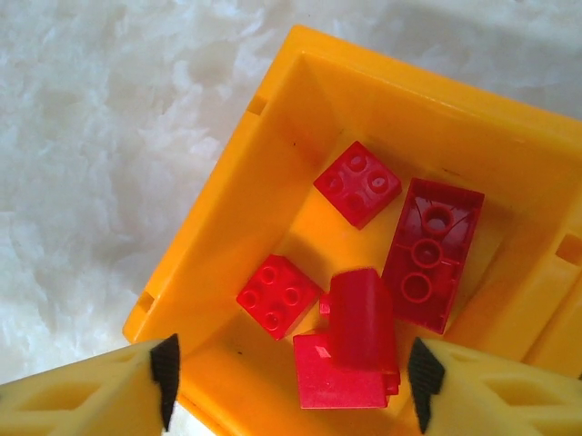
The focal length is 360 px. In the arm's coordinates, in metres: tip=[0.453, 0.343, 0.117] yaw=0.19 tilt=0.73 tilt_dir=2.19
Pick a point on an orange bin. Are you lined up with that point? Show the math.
Orange bin: pixel (218, 227)
Where the gripper would land if it went straight down: (338, 335)
Gap right in the picture ~ -0.045 m
Gap up in the picture ~ 0.042 m
Picture right, in the arm's axes = (cos(yaw), sin(yaw)) = (cos(0.19), sin(0.19)) = (0.982, 0.189)
Picture up, in the arm's axes = (-sin(yaw), cos(yaw)) = (-0.189, 0.982)
Move = gap right * picture right + gap up * picture up = -0.045 * (0.982, 0.189) + 0.042 * (-0.189, 0.982) = (-0.052, 0.033) m
Target = tip + move = (0.453, 0.343) + (-0.052, 0.033) = (0.401, 0.376) m
Distance to move = sqrt((-0.052)**2 + 0.033**2) = 0.062 m
Lined up (within 0.02 m)? 0.062 >= 0.02, so no
